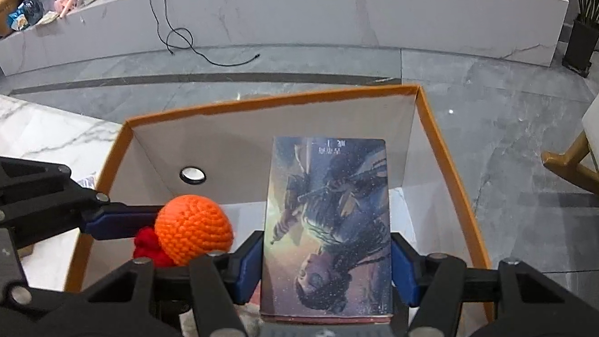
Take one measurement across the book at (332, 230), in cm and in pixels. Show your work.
Real span: about 5.1 cm
Edges: (264, 228), (390, 232)
Apparent span = sqrt((390 - 264)^2 + (232 - 228)^2) = 126 px
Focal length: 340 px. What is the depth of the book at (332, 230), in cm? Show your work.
Distance = focal length * real span / apparent span = 340 * 5.1 / 126 = 13.8 cm
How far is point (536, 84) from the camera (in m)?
1.056
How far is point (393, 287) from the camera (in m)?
0.123
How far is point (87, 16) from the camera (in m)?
1.238
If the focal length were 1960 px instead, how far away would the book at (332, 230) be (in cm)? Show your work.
Distance = focal length * real span / apparent span = 1960 * 5.1 / 126 = 79.3 cm
